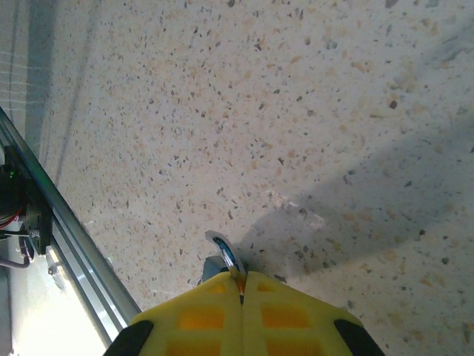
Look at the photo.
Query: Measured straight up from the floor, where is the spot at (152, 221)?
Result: Its height is 0.0 inches.
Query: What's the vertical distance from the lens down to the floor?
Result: It's 3.5 inches up.
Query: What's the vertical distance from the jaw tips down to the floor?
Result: I'd estimate 0.9 inches.
